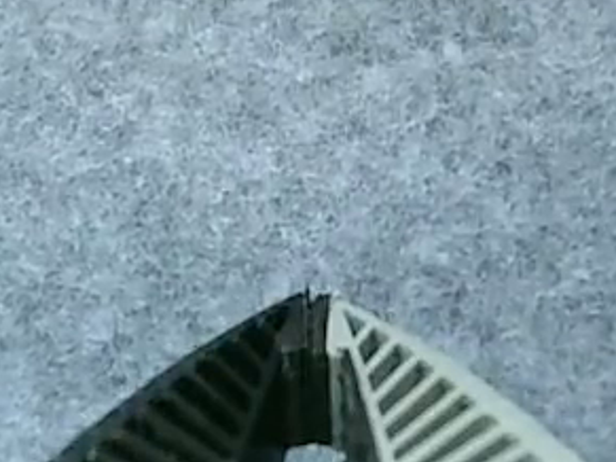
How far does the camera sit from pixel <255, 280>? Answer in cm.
13.8 centimetres

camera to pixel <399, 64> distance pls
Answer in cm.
13.6 centimetres

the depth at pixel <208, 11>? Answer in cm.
14.1 centimetres

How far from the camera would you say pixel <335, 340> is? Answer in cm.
12.1 centimetres

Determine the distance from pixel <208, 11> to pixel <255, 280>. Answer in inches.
1.6 inches

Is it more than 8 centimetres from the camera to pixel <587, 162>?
yes

